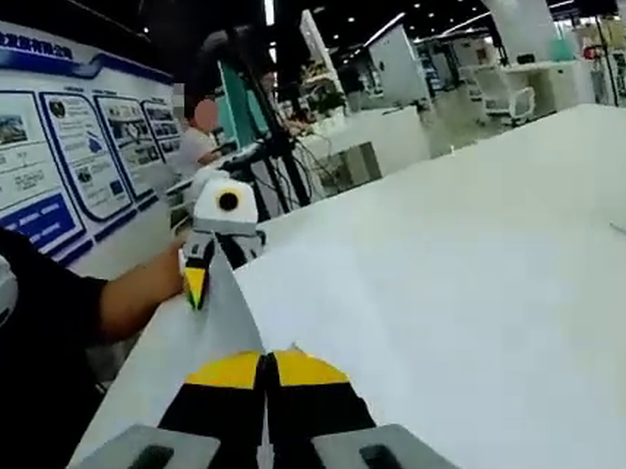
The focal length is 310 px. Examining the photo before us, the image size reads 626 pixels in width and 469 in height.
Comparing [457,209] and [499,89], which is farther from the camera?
[499,89]

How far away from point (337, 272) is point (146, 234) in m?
2.59

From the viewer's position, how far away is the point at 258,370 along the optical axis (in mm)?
99

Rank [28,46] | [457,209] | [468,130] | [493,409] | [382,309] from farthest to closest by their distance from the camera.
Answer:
[468,130], [28,46], [457,209], [382,309], [493,409]

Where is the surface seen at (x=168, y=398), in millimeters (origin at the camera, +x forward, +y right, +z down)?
(236, -127, 157)

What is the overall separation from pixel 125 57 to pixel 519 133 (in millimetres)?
4056

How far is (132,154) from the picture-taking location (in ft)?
8.42

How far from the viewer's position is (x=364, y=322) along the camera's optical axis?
0.27m

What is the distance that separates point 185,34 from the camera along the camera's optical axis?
0.76 meters

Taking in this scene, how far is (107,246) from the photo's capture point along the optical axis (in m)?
1.86

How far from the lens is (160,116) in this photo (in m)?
3.50

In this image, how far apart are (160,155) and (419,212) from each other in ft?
11.53

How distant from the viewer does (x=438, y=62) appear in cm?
467.3

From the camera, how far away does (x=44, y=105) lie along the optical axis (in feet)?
4.59

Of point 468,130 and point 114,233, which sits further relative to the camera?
point 468,130

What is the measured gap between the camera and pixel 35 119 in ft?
4.25

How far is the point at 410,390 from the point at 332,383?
127 millimetres

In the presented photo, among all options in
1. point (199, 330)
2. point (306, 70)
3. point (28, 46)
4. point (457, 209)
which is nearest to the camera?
point (199, 330)

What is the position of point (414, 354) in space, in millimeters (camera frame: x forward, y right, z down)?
(212, 79, 90)

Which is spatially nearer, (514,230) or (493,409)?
(493,409)

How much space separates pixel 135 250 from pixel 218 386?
8.406ft

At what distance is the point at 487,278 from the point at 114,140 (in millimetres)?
2971

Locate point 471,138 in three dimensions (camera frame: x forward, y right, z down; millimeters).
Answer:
(3375, 2038, -1152)
